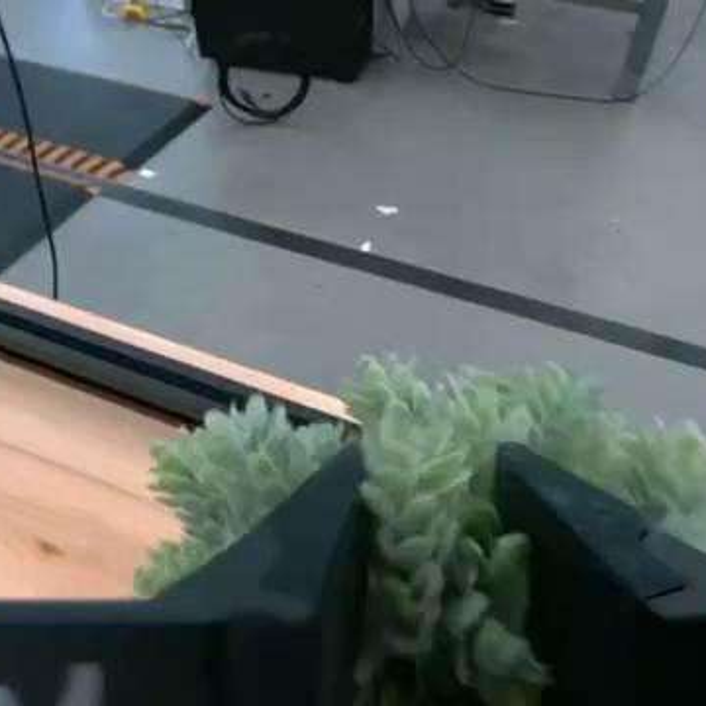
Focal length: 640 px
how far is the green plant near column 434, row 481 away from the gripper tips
11 millimetres
